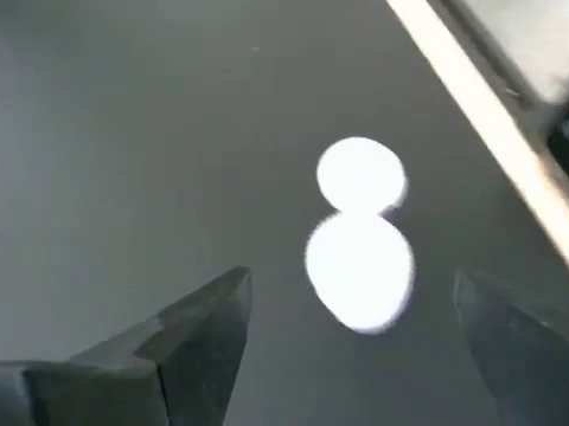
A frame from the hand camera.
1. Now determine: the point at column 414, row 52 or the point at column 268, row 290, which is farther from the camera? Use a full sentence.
Depth comparison of the point at column 414, row 52 and the point at column 268, row 290: the farther is the point at column 414, row 52.
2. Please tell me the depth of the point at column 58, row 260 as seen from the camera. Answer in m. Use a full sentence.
In camera coordinates, the point at column 58, row 260 has a depth of 0.214 m.
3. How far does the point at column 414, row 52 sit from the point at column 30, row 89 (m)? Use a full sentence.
Measured point to point, the point at column 30, row 89 and the point at column 414, row 52 are 0.249 m apart.
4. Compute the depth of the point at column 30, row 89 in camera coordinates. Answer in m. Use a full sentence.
The point at column 30, row 89 appears at a camera distance of 0.270 m.
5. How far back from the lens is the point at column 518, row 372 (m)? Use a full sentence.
From the lens, the point at column 518, row 372 is about 0.073 m away.
